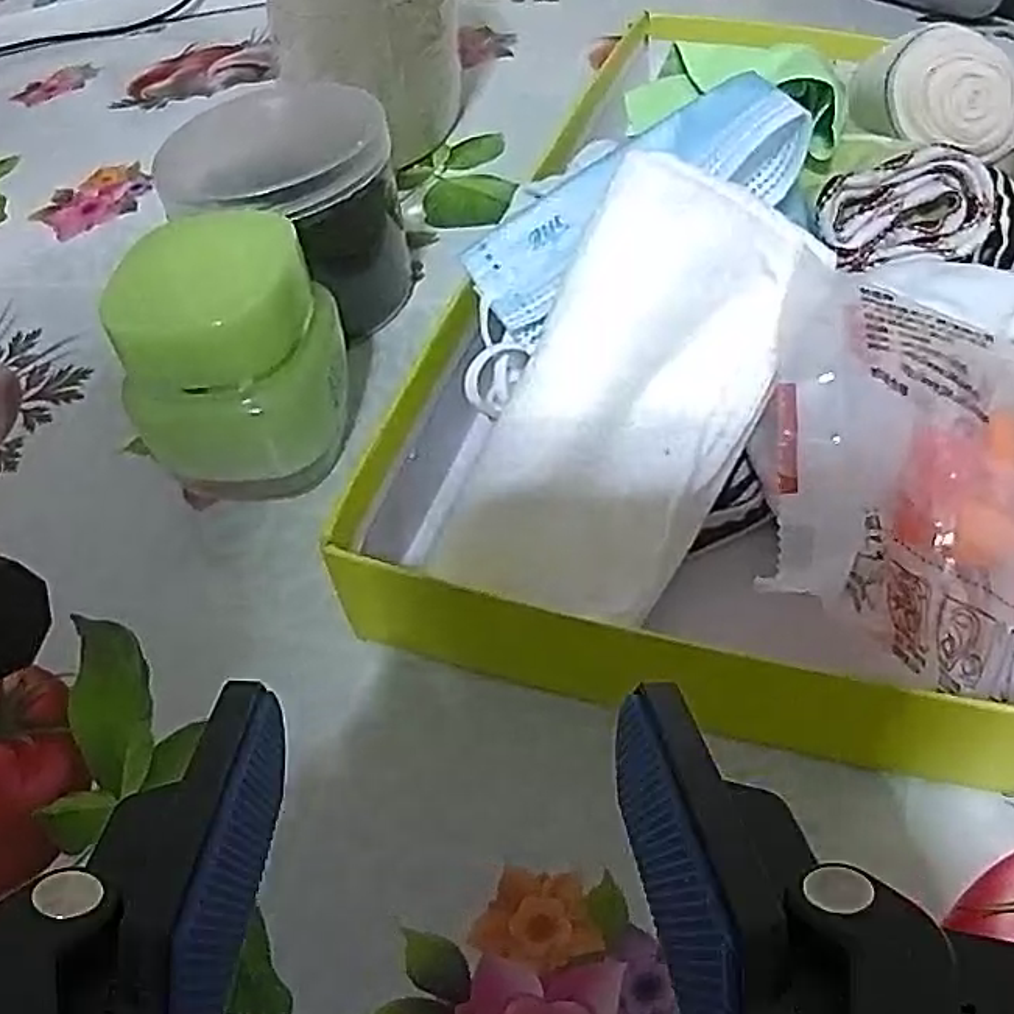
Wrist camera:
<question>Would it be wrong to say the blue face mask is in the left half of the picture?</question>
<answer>yes</answer>
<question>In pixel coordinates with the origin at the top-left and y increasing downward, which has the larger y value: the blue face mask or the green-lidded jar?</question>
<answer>the green-lidded jar</answer>
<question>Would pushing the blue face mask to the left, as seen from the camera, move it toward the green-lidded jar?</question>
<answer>yes</answer>
